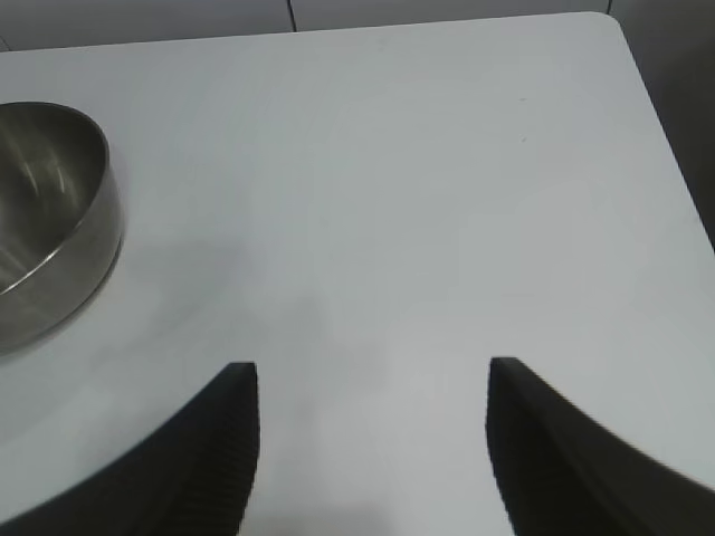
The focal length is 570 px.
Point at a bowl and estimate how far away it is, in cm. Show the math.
Pixel: (60, 214)
Edges: (60, 106), (60, 321)
Span in the image = 321 − 106 = 215 px
Physical span ≈ 15.3 cm
Depth = focal length × physical span / span in the image = 570 × 15.3 / 215 = 40.6 cm
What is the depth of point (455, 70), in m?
0.550
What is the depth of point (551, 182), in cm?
44.6
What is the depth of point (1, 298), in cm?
31.1
